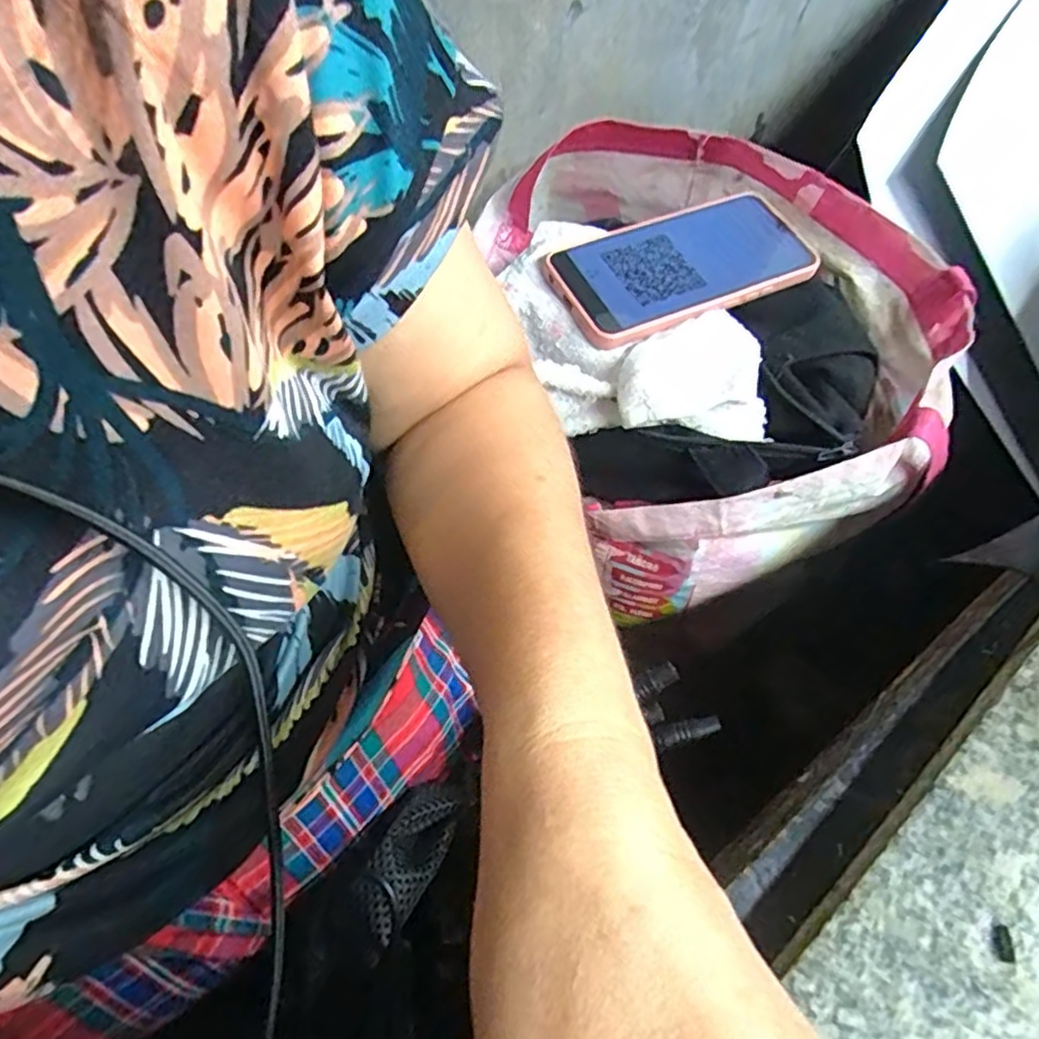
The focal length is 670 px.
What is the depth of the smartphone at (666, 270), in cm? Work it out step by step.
Opposite edges: (570, 312), (796, 231)
True size across the line of sight ≈ 15.0 cm
Size in the image = √((796 − 570)² + (312 − 231)²) = 240 px
Depth = focal length × true size / size in the image = 670 × 15.0 / 240 = 41.9 cm
